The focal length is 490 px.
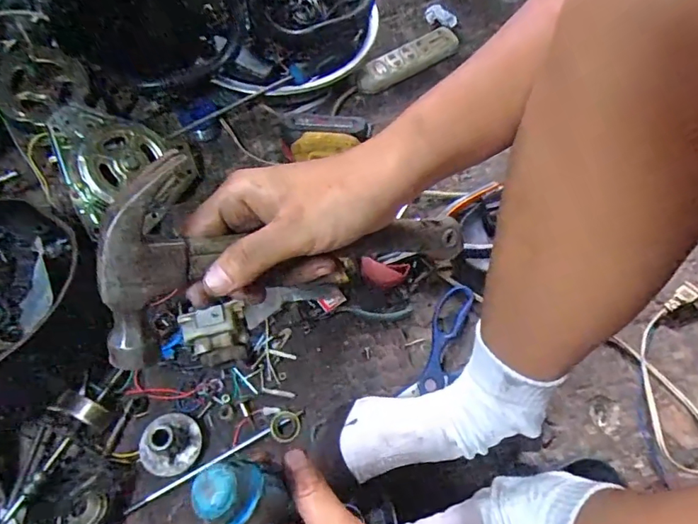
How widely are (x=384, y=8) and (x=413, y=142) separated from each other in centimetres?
65.6

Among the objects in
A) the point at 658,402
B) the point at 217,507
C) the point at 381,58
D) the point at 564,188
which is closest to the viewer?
the point at 217,507

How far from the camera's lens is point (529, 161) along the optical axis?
27.0 cm

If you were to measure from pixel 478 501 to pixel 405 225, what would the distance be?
0.807 ft

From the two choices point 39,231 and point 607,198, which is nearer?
point 607,198

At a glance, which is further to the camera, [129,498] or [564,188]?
[129,498]

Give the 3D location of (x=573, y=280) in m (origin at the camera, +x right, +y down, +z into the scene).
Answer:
(0.129, 0.011, 0.280)

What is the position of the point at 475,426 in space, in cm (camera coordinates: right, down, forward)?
(10.8, 14.0, 41.4)

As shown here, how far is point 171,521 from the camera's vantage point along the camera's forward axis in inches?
18.17

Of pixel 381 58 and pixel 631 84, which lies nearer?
pixel 631 84

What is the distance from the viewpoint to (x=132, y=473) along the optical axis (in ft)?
1.61

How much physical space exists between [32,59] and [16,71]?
0.03m

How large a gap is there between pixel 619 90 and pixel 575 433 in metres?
0.40

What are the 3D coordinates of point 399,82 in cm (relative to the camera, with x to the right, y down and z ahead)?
(7.8, -27.6, 74.5)

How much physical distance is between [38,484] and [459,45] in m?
0.79

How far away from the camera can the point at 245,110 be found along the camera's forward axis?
70.1cm

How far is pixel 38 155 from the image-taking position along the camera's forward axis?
634mm

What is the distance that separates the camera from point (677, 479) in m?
0.49

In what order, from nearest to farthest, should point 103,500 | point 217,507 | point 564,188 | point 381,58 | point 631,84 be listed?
point 217,507 → point 631,84 → point 564,188 → point 103,500 → point 381,58

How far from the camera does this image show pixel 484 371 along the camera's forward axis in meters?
0.40

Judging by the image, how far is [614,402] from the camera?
530 millimetres

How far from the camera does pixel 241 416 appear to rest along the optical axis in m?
0.51

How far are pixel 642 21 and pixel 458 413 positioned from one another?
316mm
